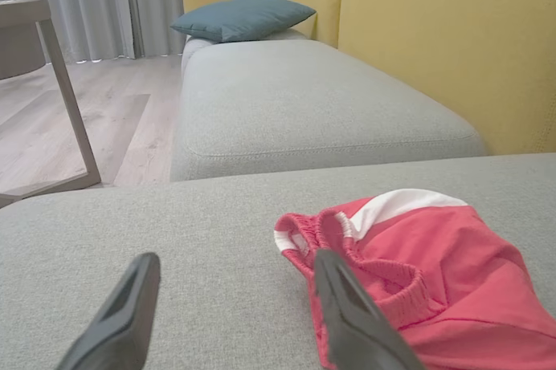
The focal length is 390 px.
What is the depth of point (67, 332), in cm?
27.8
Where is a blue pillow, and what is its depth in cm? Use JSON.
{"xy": [241, 16], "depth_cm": 160.1}
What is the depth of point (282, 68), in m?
1.02
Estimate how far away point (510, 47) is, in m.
0.66
